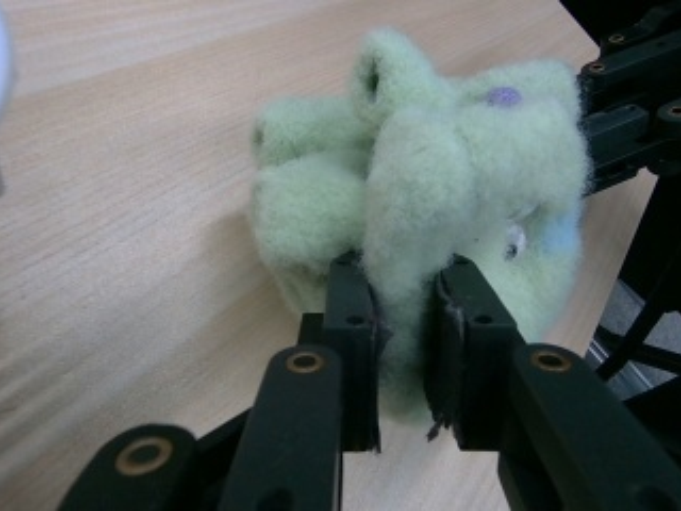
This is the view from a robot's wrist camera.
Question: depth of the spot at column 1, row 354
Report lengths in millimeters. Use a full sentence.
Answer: The range from the camera to the spot at column 1, row 354 is 104 millimeters.

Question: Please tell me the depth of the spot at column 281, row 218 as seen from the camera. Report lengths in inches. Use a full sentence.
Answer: The spot at column 281, row 218 appears at a camera distance of 3.6 inches.

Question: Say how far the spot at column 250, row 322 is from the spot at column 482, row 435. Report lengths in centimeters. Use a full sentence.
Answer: The Euclidean distance from the spot at column 250, row 322 to the spot at column 482, row 435 measures 7.8 centimeters.

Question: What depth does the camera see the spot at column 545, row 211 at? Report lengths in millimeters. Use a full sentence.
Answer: The camera sees the spot at column 545, row 211 at a depth of 94 millimeters.

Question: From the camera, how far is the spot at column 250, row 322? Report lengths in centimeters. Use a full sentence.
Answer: The depth of the spot at column 250, row 322 is 13.3 centimeters.

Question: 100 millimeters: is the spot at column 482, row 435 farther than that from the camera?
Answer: no

